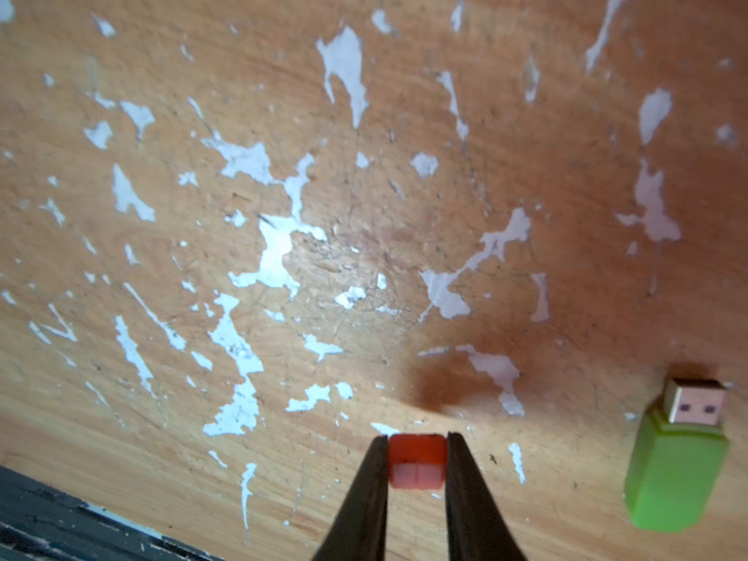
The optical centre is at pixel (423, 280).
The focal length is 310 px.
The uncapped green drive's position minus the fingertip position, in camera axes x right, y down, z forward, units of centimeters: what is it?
(7.6, 0.3, -0.2)

